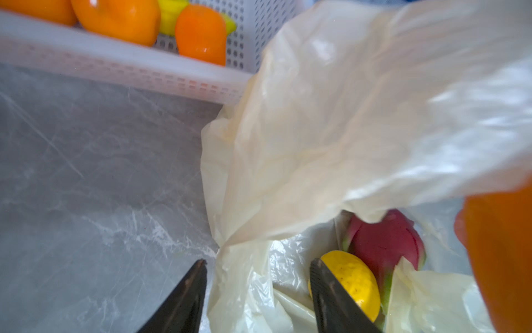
Say the pink dragon fruit located at <386, 242> is blown leftward. Does it drift toward the edge or the middle of the image? The middle.
If the left and right halves of the photo were swapped, would the yellow citrus end up in the left half? Yes.
